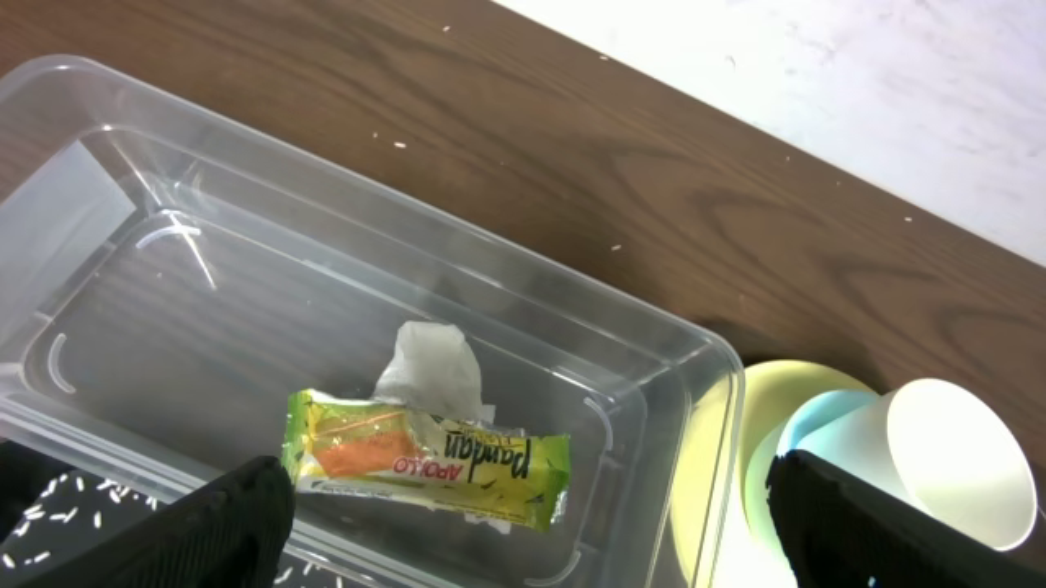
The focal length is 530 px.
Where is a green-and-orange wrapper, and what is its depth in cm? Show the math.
Pixel: (429, 458)
Edges: (284, 437), (566, 487)
Size in the image = √((566 − 284)² + (487 − 437)²) = 286 px
Real size ≈ 13.1 cm
Distance = focal length × real size / size in the image = 530 × 13.1 / 286 = 24.3 cm
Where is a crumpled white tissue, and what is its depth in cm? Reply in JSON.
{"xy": [435, 368], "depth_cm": 26.7}
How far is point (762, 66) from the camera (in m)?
0.40
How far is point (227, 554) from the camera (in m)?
0.08
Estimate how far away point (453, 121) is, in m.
0.38
